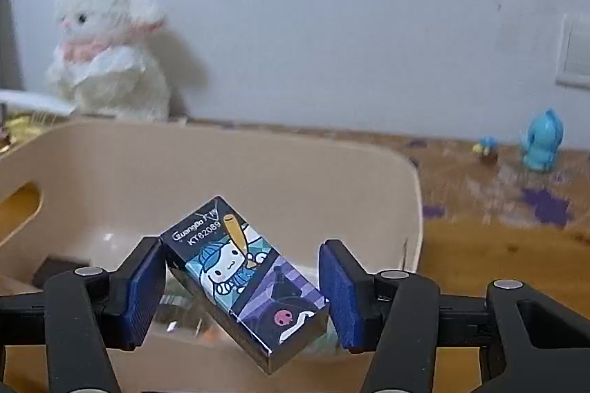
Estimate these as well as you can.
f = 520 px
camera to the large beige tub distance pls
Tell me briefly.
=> Roughly 0.441 metres.
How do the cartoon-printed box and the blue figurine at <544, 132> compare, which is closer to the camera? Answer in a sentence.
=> The cartoon-printed box is closer to the camera.
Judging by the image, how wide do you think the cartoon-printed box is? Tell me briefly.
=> 0.023 metres wide.
